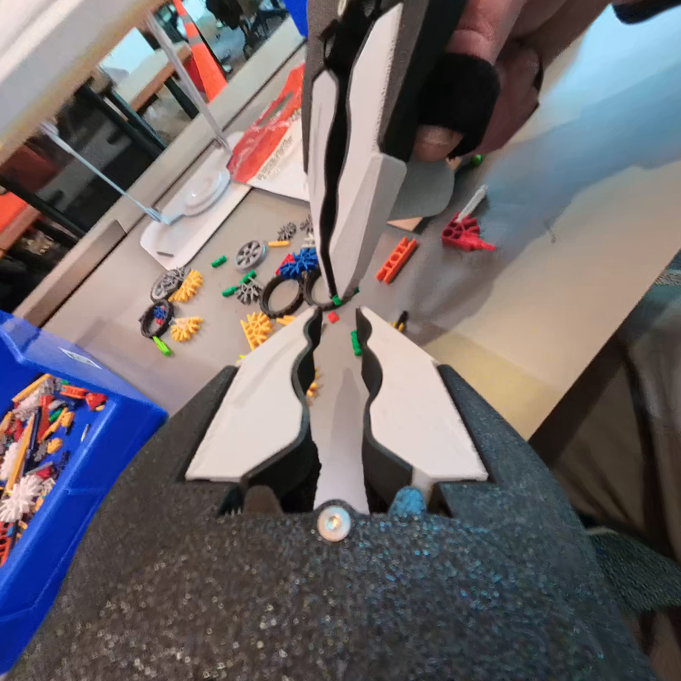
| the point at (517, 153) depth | 20.4 cm |
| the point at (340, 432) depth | 17.4 cm |
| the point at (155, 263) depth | 38.0 cm |
